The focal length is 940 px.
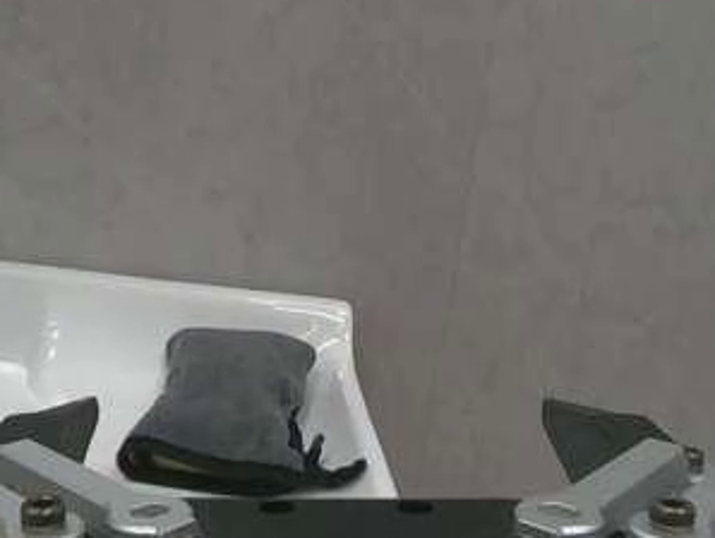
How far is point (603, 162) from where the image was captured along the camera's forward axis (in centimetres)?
69.6

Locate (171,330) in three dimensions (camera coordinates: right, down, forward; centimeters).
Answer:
(-13.2, 4.3, 65.3)

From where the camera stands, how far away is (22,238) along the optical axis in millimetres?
650

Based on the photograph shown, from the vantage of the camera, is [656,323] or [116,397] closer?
[116,397]

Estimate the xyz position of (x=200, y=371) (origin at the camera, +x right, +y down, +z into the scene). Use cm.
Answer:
(-9.5, 6.1, 56.1)

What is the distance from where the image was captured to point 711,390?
29.74 inches

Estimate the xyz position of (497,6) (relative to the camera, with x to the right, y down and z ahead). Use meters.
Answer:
(0.098, -0.185, 0.654)

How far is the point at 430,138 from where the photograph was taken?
674 mm

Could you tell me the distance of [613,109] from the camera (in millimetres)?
686

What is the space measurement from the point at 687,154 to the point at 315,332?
304 millimetres

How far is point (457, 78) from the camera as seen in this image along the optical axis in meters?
0.67

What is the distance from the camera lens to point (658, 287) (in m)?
0.73

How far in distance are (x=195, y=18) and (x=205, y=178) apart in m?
0.11

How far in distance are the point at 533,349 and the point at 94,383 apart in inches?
12.94

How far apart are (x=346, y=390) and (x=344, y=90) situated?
0.695ft

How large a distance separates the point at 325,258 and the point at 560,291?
0.592 feet

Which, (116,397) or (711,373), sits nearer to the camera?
(116,397)

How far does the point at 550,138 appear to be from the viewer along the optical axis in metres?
0.69

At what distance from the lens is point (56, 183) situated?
643mm

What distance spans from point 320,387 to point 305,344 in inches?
1.67
